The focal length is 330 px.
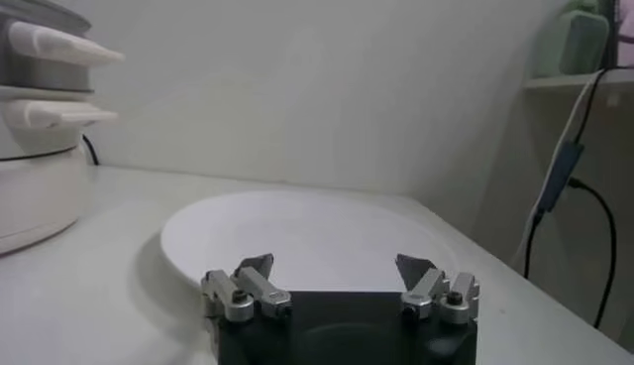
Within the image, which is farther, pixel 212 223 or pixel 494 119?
pixel 494 119

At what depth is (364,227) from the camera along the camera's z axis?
1.496ft

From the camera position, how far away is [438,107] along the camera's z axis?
2.210ft

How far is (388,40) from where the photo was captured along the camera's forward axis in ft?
2.05

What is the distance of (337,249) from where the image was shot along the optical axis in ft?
1.28

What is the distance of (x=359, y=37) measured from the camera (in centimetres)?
61.7

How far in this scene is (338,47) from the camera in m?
0.62

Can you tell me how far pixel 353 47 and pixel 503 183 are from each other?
0.46 meters

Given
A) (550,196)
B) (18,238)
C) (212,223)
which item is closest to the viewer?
(18,238)

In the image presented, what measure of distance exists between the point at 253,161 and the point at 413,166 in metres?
0.34

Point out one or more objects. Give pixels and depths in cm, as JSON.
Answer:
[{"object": "flat white plate", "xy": [298, 233], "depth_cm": 41.7}]

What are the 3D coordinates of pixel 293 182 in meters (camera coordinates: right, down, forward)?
(-0.056, -0.004, 0.673)

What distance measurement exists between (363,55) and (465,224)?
17.69 inches

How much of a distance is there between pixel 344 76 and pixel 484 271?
0.42m

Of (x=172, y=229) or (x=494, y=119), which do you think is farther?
(x=494, y=119)

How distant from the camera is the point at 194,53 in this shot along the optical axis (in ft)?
1.93

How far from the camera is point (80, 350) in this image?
20.6 centimetres

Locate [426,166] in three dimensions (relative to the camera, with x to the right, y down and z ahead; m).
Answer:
(0.230, -0.039, 0.705)
